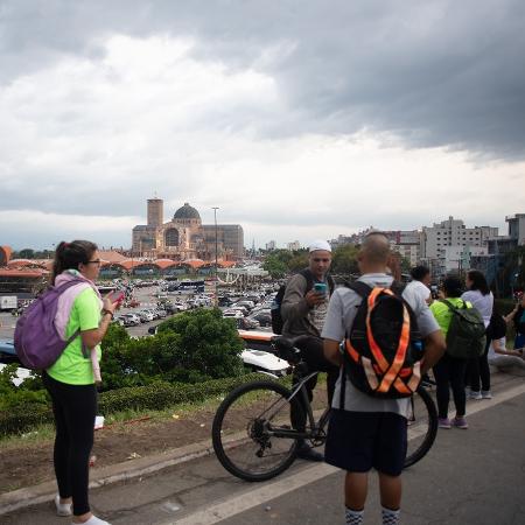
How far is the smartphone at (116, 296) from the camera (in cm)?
339.8
